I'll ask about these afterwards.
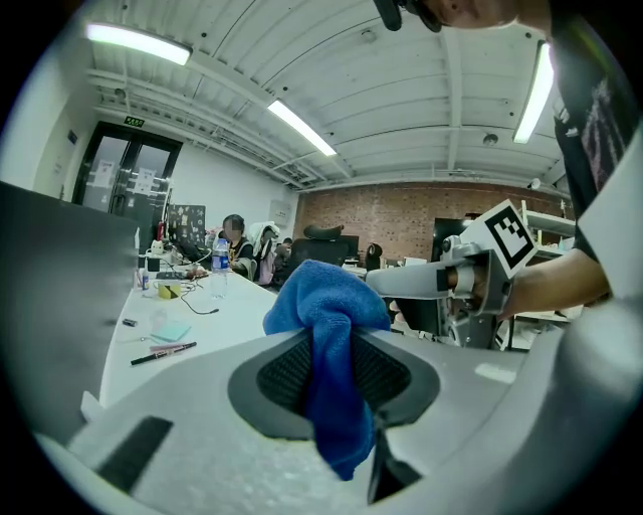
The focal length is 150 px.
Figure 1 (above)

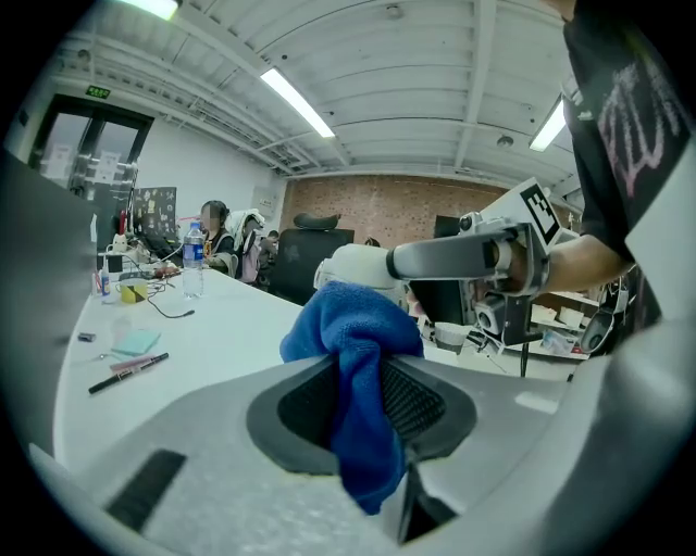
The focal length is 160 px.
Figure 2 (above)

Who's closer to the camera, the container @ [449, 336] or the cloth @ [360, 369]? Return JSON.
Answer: {"result": "cloth"}
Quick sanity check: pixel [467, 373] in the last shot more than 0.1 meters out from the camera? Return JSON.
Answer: {"result": false}
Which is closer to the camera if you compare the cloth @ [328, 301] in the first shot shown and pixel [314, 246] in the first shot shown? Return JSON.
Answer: {"result": "cloth @ [328, 301] in the first shot shown"}
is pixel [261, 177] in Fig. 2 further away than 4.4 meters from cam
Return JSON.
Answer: {"result": false}
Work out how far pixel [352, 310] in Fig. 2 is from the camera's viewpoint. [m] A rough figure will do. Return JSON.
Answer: {"result_m": 0.1}
